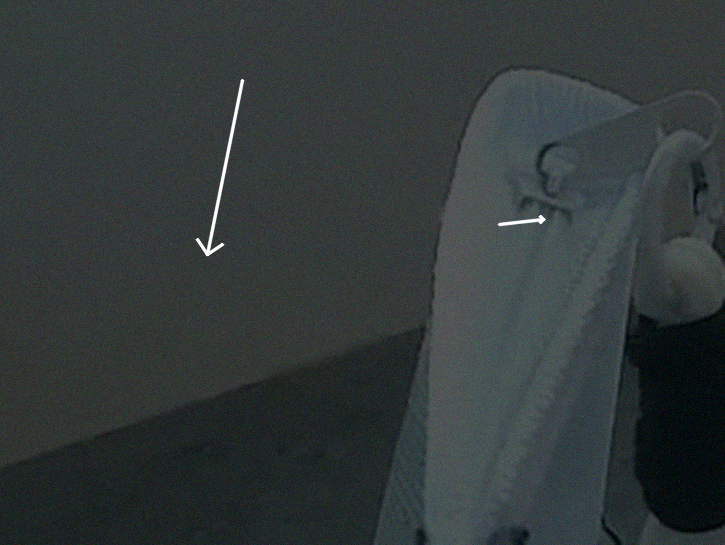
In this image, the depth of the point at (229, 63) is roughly 561 mm.
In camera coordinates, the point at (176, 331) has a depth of 631 mm.
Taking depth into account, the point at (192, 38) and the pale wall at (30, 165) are 97 mm apart.
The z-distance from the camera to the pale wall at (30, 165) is 571 mm.
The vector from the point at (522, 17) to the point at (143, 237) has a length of 212 mm.
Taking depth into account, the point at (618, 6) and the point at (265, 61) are 168 mm apart.
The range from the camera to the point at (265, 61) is 563 mm.
